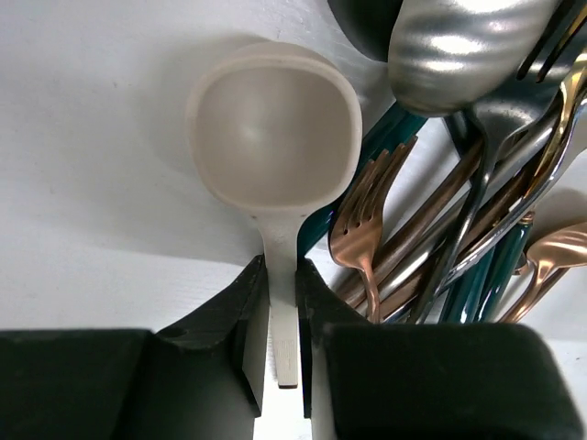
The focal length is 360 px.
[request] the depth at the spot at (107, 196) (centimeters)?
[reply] 12.1 cm
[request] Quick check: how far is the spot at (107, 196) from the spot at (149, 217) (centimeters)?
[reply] 1.5 cm
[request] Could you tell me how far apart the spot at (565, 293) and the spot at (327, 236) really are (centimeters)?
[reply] 17.1 cm
